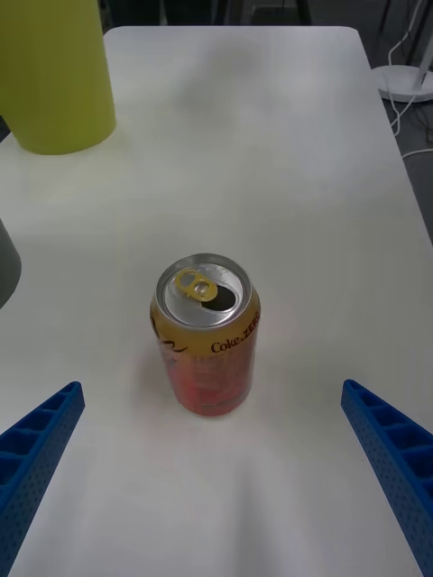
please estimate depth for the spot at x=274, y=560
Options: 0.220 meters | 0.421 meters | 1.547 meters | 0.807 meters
0.220 meters
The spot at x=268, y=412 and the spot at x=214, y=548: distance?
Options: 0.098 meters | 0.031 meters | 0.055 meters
0.098 meters
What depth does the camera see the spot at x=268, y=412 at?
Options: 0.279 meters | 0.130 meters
0.279 meters
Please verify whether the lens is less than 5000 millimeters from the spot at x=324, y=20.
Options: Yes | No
Yes
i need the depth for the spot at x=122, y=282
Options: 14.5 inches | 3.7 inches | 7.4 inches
14.5 inches
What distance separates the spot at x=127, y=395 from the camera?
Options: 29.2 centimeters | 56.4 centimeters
29.2 centimeters
